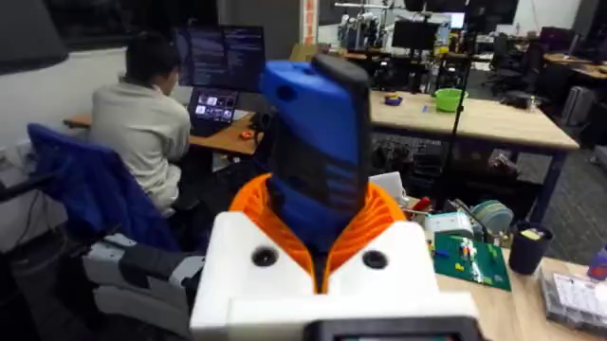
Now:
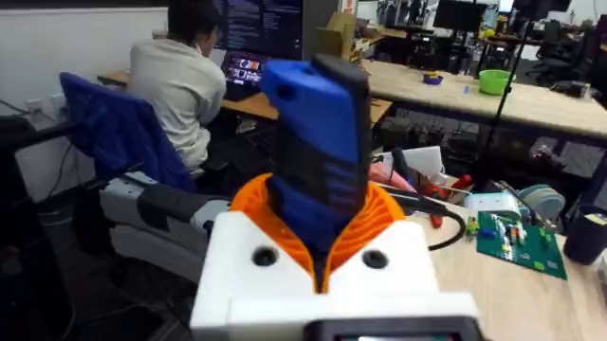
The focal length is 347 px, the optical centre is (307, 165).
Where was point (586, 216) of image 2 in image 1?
[522, 232]
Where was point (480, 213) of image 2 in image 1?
[436, 235]
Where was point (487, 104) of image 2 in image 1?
[444, 122]
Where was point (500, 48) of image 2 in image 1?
[451, 68]
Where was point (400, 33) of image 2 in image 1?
[361, 55]
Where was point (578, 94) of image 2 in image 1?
[524, 106]
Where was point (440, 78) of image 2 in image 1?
[400, 98]
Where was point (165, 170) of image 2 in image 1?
[135, 214]
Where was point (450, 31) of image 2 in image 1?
[408, 50]
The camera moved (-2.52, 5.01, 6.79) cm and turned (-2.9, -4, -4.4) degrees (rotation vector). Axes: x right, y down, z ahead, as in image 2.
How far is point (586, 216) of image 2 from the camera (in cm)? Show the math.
In image 1: (522, 232)
Lens distortion: small
With the camera's turn undone = (522, 232) rotated by (2.9, 4, 4.4) degrees = (549, 234)
Shift in x = 549 - 586 = -37 px
Pixels from centre = 549 - 307 = 242 px
Depth = (focal length * move right - pixels from centre * move ahead) / shift = (347 * (-2.52) - 242 * 6.79) / (-37) = (-874.44 - 1643.18) / (-37) = -2517.62 / (-37) = 68.0 cm
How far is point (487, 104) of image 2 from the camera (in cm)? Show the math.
In image 1: (444, 122)
Lens distortion: small
With the camera's turn undone = (444, 122) rotated by (2.9, 4, 4.4) degrees = (478, 114)
Shift in y = 114 - 104 = 10 px
Pixels from centre = 114 - 165 = -51 px
Depth = (focal length * move down - pixels from centre * move ahead) / shift = (347 * 5.01 - (-51) * 6.79) / 10 = (1738.47 - (-346.29)) / 10 = 2084.76 / 10 = 208.5 cm
